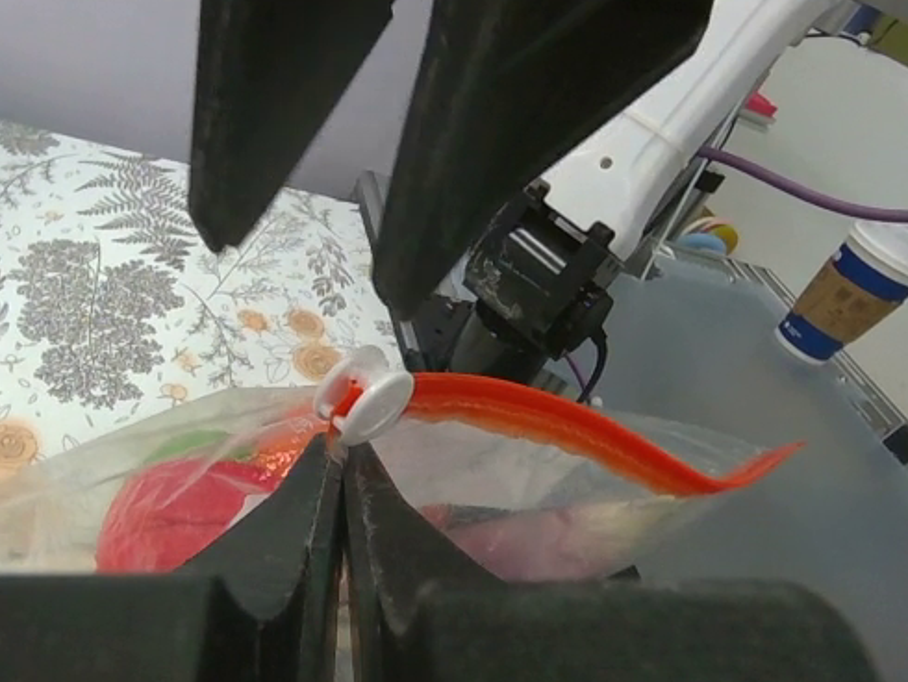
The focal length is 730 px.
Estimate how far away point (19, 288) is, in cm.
44.3
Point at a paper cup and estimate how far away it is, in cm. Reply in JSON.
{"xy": [851, 293], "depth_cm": 71.3}
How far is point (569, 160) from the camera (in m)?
0.408
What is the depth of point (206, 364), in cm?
45.1
